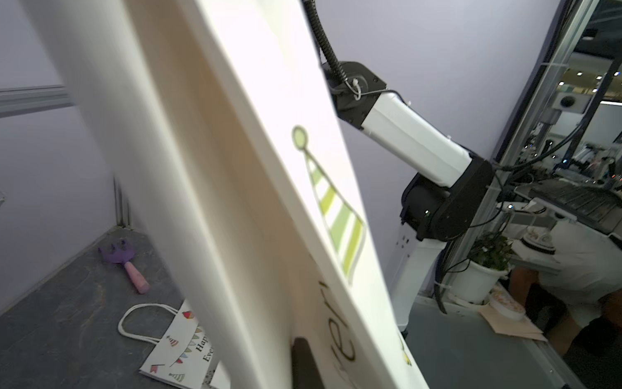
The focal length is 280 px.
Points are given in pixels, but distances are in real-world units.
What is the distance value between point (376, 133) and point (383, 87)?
4.7cm

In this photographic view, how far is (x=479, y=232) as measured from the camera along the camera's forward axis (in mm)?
802

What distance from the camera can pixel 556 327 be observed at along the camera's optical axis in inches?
65.42

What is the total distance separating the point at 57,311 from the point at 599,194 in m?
1.341

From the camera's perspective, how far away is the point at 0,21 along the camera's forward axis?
1.369 feet

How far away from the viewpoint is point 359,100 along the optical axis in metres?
0.306

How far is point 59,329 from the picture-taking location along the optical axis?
497 mm

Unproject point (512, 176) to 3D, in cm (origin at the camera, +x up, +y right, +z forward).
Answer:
(3.9, 46.7, 71.1)

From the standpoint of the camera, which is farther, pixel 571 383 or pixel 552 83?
pixel 571 383

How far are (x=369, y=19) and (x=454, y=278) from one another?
2.259ft

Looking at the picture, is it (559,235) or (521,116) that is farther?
(559,235)

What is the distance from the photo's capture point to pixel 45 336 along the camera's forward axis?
47.9 centimetres

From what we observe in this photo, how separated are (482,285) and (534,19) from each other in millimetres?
625

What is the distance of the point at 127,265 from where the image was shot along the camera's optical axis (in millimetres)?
654

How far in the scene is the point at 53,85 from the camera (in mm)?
532

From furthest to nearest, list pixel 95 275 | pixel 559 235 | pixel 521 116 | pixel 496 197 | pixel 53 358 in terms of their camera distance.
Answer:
pixel 559 235, pixel 496 197, pixel 521 116, pixel 95 275, pixel 53 358

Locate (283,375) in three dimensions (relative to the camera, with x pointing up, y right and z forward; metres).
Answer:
(-0.043, -0.007, 0.070)

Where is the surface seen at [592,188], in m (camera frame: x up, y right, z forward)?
(0.016, 0.769, 0.857)

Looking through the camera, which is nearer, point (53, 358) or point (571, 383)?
point (53, 358)

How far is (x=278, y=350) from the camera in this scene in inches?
2.84

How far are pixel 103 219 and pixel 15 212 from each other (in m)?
0.258

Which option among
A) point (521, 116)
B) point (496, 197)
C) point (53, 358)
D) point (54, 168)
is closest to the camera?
point (53, 358)

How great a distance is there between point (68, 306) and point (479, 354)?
0.967m
